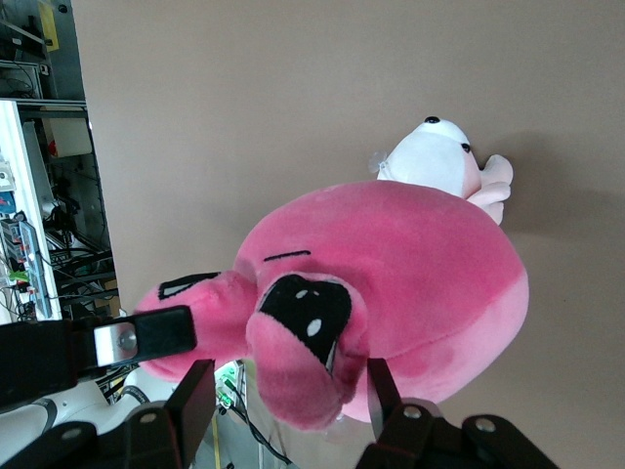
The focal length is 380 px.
Say the depth of the point at 325,338.
A) 67 mm
B) 316 mm
C) 145 mm
D) 31 mm
Answer: C
Camera distance of the point at 193,433?
A) 241 mm
B) 129 mm
C) 69 mm
D) 37 mm
Answer: B
1000 mm: is the point at 511,356 farther than that from the camera?
A) No
B) Yes
Answer: A
Give me the depth of the point at 182,180.
A) 2032 mm
B) 4271 mm
C) 460 mm
D) 967 mm
Answer: D
what is distance between the point at 511,356 and the point at 380,332
A) 432 mm
B) 690 mm
Answer: A
If I drew a straight line from the point at 412,229 to the point at 325,338, how long would it be?
A) 49 mm
B) 83 mm
Answer: B
Between the point at 380,332 and the point at 412,229, what's closest to the camera?
A) the point at 412,229
B) the point at 380,332
Answer: B
